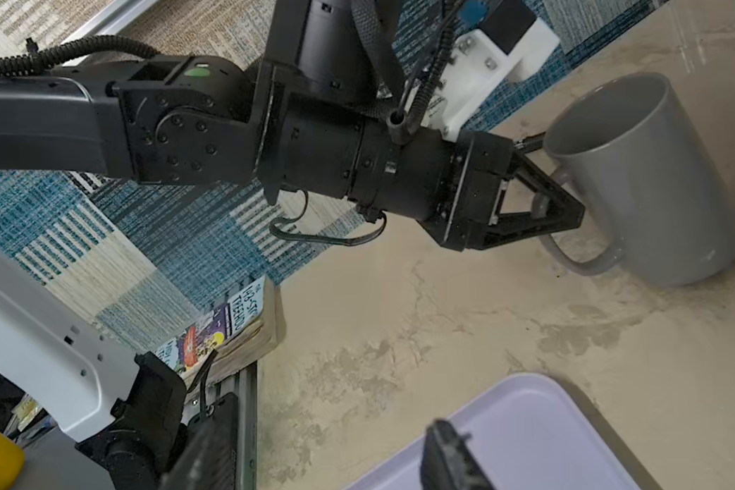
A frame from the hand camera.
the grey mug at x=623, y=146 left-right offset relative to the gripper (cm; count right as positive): 17.8
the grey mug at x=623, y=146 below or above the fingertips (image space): above
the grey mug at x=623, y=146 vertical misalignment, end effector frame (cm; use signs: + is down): 2.2
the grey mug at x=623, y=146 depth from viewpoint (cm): 28.0
